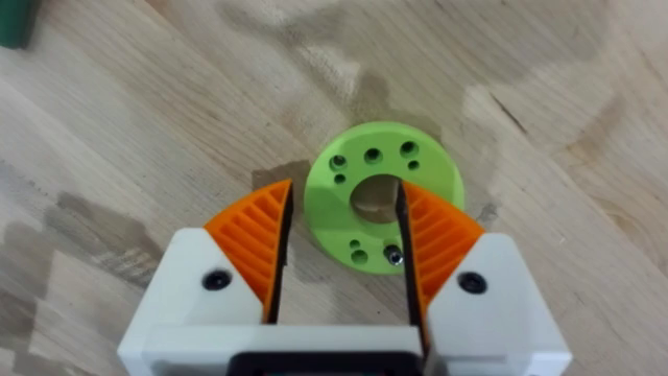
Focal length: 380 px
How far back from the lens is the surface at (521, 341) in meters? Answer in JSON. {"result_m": 0.098}
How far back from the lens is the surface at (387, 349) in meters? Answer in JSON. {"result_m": 0.091}
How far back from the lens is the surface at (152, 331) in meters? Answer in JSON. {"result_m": 0.100}
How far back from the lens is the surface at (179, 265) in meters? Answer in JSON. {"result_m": 0.120}
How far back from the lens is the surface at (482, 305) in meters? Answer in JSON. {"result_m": 0.106}
